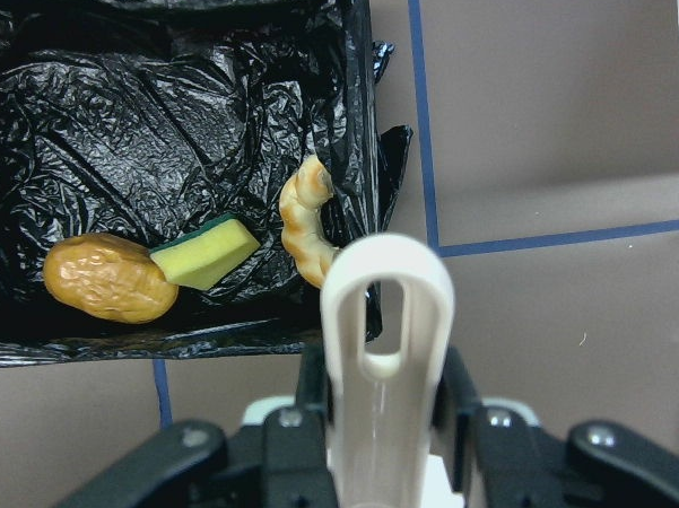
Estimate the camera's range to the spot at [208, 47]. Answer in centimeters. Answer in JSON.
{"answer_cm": 41.4}
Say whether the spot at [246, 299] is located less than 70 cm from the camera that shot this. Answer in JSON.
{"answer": true}
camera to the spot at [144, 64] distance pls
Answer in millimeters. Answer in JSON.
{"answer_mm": 416}
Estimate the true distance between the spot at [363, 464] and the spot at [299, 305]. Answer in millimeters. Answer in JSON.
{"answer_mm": 281}
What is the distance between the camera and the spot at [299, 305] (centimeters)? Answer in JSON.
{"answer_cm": 44.2}
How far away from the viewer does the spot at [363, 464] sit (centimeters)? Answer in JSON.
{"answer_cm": 16.4}
